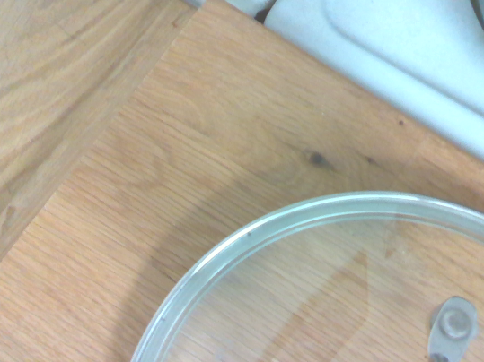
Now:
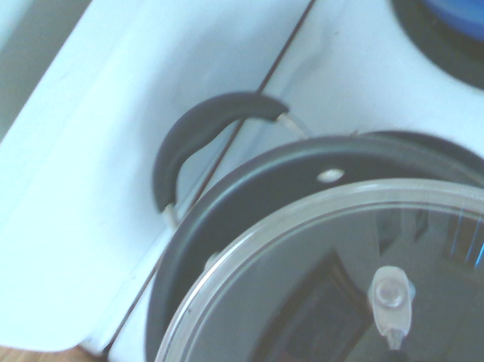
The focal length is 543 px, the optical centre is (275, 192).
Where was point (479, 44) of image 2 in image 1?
out of view
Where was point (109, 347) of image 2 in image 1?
[268, 7]
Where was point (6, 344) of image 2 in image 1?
out of view
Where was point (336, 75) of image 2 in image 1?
out of view
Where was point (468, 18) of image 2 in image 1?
out of view
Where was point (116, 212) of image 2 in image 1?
out of view
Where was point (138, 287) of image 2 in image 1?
out of view
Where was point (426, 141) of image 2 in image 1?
out of view
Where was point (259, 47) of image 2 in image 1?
out of view
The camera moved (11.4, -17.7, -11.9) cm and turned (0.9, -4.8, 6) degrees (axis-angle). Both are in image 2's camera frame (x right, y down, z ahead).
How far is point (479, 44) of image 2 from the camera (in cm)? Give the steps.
Same point in image 1: out of view, so can't triangulate
Depth by eye ≈ 33.2 cm
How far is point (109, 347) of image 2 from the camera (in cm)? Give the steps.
Same point in image 1: (268, 7)
Lens distortion: small
Without the rotation = (268, 7) rotated by (-0.9, 4.8, -6) degrees = (295, 16)
Disparity in y = 16 - 347 = -331 px
Pixels from centre = 16 - 192 = -176 px
Depth = (focal length · move down - pixels from centre · move ahead) / disparity = (543 · (-17.7) - (-176) · (-11.9)) / (-331) = (-9611.1 - 2094.4) / (-331) = -11705.5 / (-331) = 35.4 cm
